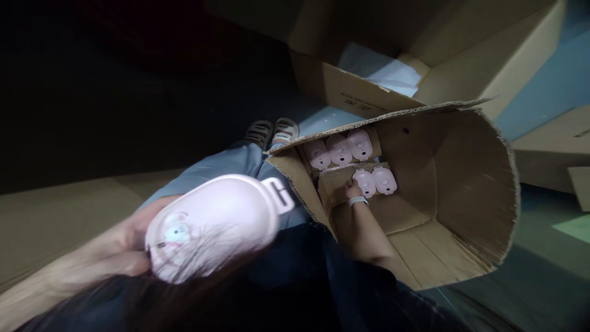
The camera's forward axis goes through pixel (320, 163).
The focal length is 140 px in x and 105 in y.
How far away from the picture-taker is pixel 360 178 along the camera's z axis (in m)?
0.694

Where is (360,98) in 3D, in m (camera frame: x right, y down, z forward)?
(0.128, -0.275, 0.455)

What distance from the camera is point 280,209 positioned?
0.117 metres

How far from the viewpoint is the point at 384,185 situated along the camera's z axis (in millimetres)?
683

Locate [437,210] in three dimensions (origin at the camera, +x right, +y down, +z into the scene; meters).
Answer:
(0.402, 0.207, 0.490)

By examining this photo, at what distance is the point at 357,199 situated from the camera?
46.2cm

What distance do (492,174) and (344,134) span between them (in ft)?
1.468

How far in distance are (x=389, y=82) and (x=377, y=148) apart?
368 mm

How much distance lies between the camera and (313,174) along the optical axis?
71.6 centimetres

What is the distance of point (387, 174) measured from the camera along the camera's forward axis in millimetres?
676

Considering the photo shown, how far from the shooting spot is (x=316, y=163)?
0.628 meters

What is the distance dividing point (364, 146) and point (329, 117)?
9.85 inches

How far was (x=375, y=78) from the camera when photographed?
597 mm

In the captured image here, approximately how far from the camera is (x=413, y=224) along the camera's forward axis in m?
0.513

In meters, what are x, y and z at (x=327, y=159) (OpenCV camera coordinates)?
(0.032, -0.030, 0.634)

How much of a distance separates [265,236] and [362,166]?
2.062 feet

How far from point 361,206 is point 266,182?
39.2 centimetres

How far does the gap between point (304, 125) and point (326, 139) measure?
16.6 centimetres

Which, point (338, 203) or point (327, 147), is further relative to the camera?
point (338, 203)
